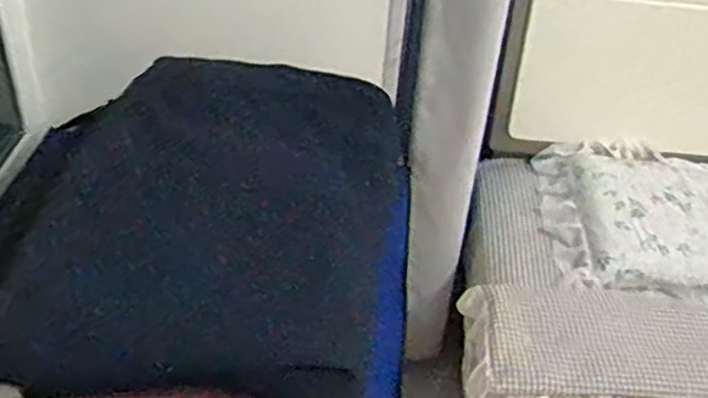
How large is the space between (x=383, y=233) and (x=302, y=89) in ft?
0.843

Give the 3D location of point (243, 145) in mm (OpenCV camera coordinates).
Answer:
(-157, -77, 1062)

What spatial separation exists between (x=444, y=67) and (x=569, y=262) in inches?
18.82

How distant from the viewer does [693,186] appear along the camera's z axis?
1595 mm

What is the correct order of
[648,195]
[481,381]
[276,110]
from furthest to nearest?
[648,195] → [481,381] → [276,110]

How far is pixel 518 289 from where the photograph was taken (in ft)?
4.638

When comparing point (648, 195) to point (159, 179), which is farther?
point (648, 195)

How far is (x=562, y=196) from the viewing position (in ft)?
5.280

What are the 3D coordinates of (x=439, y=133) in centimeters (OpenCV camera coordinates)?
(16.8, -13.0, 144.7)

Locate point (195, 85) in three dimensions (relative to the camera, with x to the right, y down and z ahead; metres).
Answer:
(-0.229, -0.164, 1.080)

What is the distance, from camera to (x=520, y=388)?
1275 millimetres

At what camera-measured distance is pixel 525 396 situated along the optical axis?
126.7 cm

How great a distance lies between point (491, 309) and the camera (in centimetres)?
136.0

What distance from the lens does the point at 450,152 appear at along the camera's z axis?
147.2cm

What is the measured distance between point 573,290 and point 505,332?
209mm

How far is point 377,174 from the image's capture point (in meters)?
1.161

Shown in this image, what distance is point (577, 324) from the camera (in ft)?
4.596

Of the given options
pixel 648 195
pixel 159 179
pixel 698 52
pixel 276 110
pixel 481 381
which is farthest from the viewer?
pixel 698 52

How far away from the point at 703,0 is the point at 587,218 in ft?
1.840

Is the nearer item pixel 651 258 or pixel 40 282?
pixel 40 282

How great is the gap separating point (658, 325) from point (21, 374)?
1.119m

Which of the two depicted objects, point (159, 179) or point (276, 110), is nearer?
point (159, 179)

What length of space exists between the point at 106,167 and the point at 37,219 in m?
0.109
